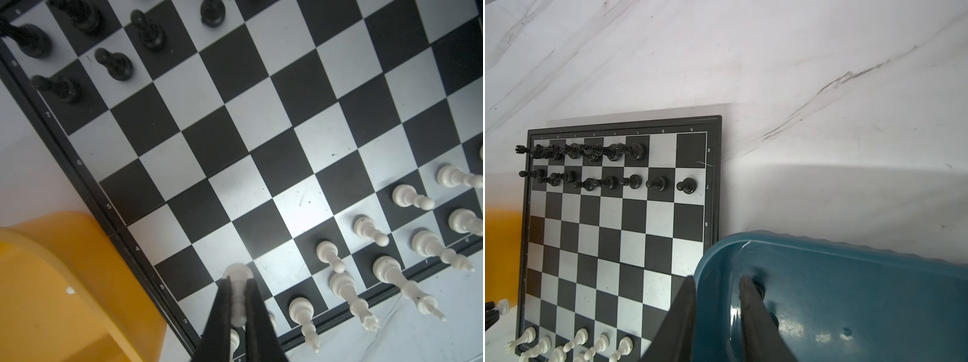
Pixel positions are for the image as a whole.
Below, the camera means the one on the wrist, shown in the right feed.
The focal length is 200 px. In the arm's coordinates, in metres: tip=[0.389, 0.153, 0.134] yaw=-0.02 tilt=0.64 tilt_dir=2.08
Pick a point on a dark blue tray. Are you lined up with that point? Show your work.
Dark blue tray: at (872, 298)
Where the gripper would land if it went straight down: (754, 232)
Gap right in the image ~ 0.098 m
Gap up in the image ~ -0.044 m
Image right, in the arm's axes = (cos(yaw), sin(yaw)) = (cos(-0.02), sin(-0.02)) = (1.000, -0.020)
Image up, in the arm's axes = (-sin(yaw), cos(yaw)) = (0.020, 1.000)
Move = gap right * image right + gap up * image up = 0.098 * (1.000, -0.020) + (-0.044) * (0.020, 1.000) = (0.097, -0.046) m
New position = tip + move = (0.389, 0.153) + (0.097, -0.046) = (0.486, 0.107) m
Length of the move = sqrt(0.097**2 + (-0.046)**2) = 0.107 m
Lined up (within 0.02 m)? 0.107 >= 0.02, so no
